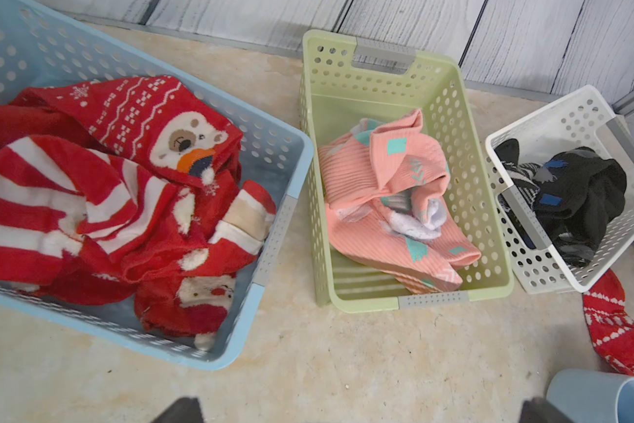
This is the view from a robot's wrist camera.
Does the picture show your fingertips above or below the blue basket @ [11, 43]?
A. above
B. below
B. below
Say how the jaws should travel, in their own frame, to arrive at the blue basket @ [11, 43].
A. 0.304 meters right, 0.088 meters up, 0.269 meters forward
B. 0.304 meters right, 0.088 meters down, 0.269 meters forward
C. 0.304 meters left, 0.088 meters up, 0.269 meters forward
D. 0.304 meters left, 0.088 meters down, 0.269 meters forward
C. 0.304 meters left, 0.088 meters up, 0.269 meters forward
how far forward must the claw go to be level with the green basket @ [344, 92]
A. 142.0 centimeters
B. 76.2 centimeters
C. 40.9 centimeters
C. 40.9 centimeters
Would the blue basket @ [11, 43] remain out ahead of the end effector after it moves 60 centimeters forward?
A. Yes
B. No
B. No
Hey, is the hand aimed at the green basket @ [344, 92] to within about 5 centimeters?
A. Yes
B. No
A. Yes
